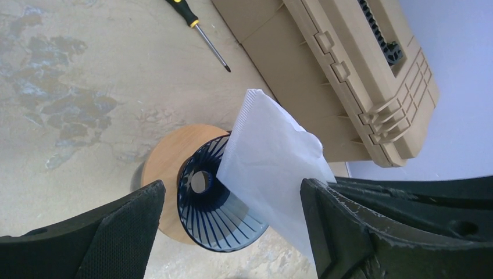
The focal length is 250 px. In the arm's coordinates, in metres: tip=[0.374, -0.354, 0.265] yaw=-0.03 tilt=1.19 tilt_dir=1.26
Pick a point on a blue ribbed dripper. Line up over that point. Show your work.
Blue ribbed dripper: at (223, 226)
Where the gripper would land: (175, 191)
Gap right in the image ≈ 0.038 m
Gap up in the image ≈ -0.030 m
Image right, in the arm's axes = (cos(yaw), sin(yaw)) = (cos(-0.03), sin(-0.03)) = (1.000, -0.030)
Image up, in the arm's axes = (-sin(yaw), cos(yaw)) = (0.030, 1.000)
Move = gap right × image right + gap up × image up = 0.038 × (1.000, -0.030) + (-0.030) × (0.030, 1.000) = (0.037, -0.031) m
Goal = tip + move = (0.374, -0.354) + (0.037, -0.031) = (0.411, -0.385) m
Distance to move = √(0.037² + (-0.031)²) = 0.048 m
Already lined up (within 0.02 m)? 0.048 ≥ 0.02, so no
